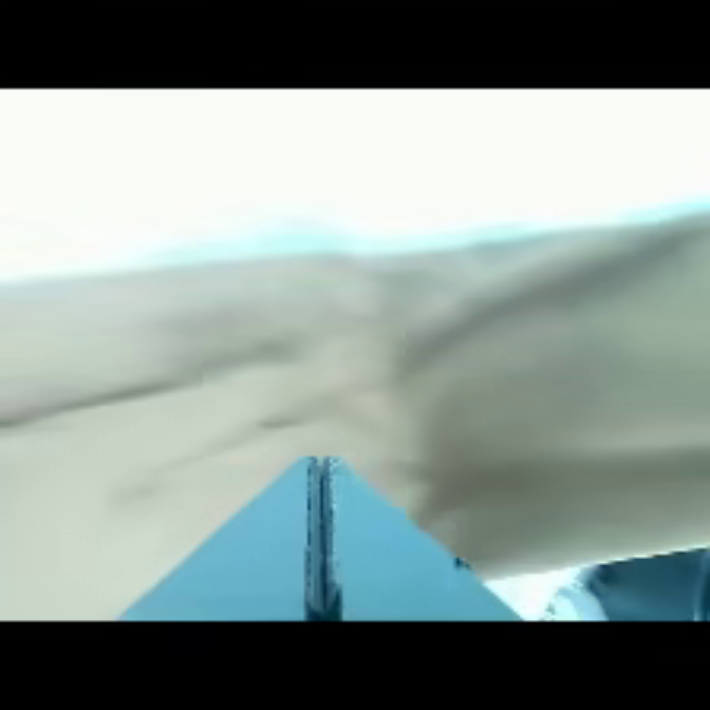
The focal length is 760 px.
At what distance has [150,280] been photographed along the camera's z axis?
12.62 inches

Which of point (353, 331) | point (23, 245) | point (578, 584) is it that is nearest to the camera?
point (23, 245)

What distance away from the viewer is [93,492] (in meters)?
0.322

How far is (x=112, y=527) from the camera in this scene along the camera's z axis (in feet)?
1.085

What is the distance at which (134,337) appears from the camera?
32.1 cm

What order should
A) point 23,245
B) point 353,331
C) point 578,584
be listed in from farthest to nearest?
point 578,584
point 353,331
point 23,245

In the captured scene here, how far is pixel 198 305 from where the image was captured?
13.23 inches

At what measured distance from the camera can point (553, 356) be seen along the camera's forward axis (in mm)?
395

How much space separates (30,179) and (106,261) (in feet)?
0.139

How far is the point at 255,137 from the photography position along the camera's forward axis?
338mm

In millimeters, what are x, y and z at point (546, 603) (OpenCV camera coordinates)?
(148, 162, 520)

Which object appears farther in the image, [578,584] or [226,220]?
[578,584]

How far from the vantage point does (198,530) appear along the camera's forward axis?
354 millimetres

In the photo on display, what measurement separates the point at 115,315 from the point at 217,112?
0.318 ft

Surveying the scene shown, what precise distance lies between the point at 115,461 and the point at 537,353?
21.6 centimetres

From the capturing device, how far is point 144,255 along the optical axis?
0.317 meters

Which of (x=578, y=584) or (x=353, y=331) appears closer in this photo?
(x=353, y=331)

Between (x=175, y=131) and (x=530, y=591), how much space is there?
370 mm

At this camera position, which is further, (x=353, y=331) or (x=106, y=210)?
(x=353, y=331)

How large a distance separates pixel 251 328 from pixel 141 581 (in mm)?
125

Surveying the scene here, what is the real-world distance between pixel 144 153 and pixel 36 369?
0.317 feet

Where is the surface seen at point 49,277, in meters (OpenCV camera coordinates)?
(-0.109, -0.035, 0.295)

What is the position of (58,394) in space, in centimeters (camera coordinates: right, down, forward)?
(-10.9, 1.1, 30.6)
